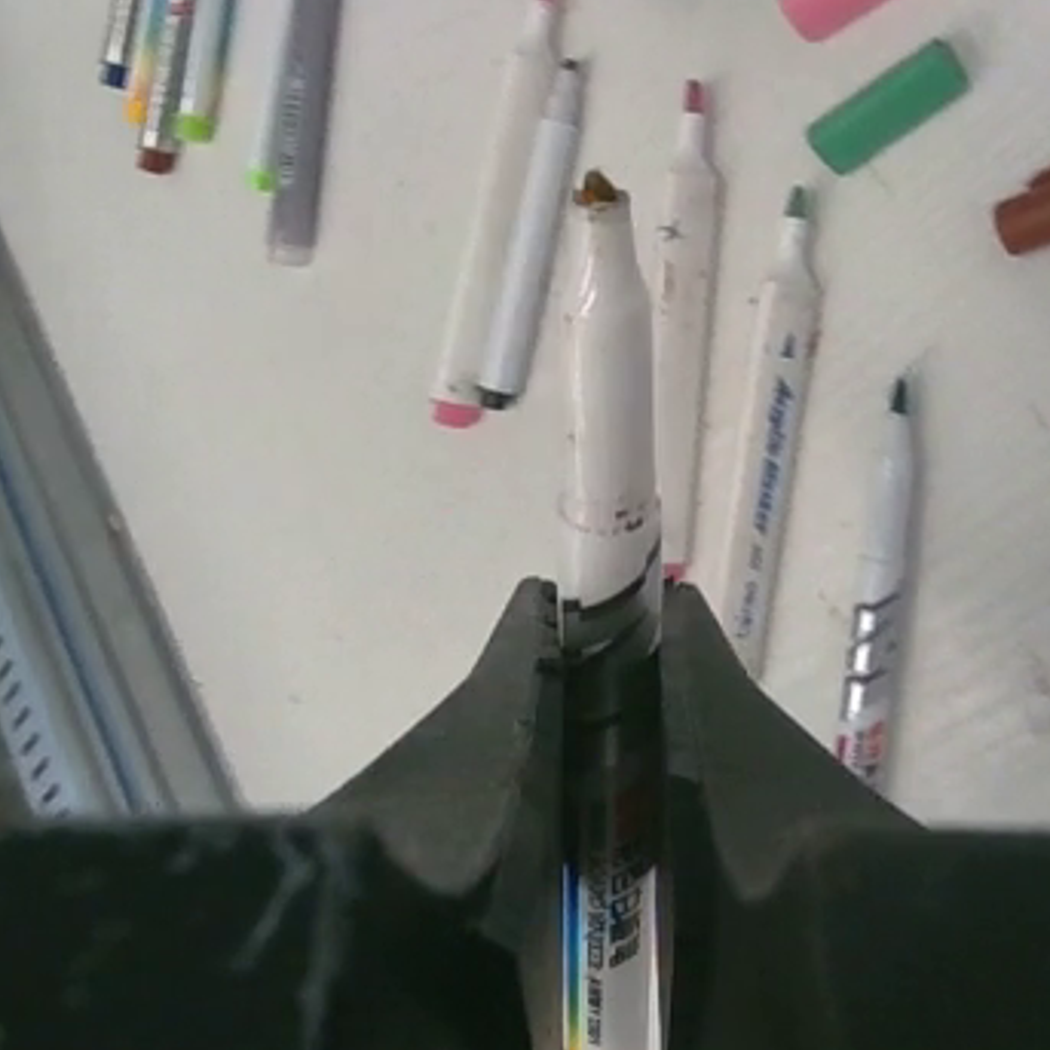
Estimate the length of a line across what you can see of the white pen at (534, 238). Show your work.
Real size ~ 8.5 cm
Edges: (496, 407), (576, 61)
Size in the image = sqrt((576 - 496)**2 + (407 - 61)**2) = 355 px
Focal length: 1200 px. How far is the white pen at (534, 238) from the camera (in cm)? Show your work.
Depth = focal length * real size / size in the image = 1200 * 8.5 / 355 = 28.7 cm
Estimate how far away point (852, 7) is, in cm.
23.8
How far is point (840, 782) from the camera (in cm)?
8.6
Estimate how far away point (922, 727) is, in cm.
24.0
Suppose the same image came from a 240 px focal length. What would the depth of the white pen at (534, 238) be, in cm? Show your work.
Depth = focal length * real size / size in the image = 240 * 8.5 / 355 = 5.7 cm
